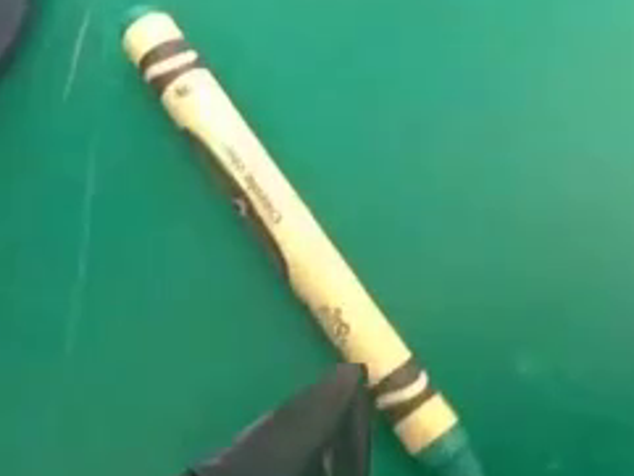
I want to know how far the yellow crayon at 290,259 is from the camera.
130 millimeters
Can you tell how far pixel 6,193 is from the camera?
143 millimeters
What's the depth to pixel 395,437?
128 millimeters
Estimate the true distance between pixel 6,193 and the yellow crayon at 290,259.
48 millimeters
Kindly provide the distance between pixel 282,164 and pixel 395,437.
46 millimeters
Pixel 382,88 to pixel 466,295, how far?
35 millimeters
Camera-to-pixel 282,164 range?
136 millimeters
